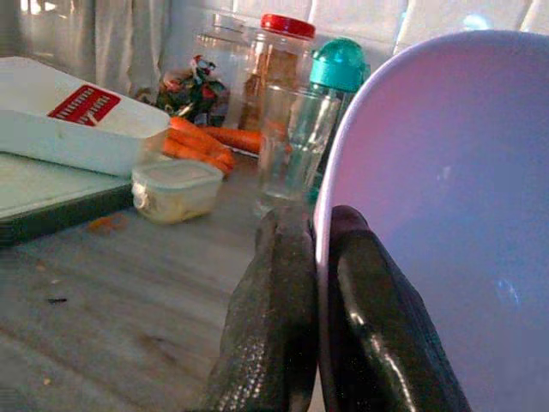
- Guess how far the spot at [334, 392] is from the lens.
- It's roughly 6.5 cm from the lens.
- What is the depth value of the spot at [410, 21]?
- The spot at [410, 21] sits about 63.1 cm away.
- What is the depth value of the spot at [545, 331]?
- The camera is 13.2 cm from the spot at [545, 331].
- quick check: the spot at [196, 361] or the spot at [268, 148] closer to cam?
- The spot at [196, 361] is closest.
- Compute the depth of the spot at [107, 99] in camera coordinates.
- 41.2 cm, roughly.
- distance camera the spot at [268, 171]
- I'd estimate 39.0 cm.
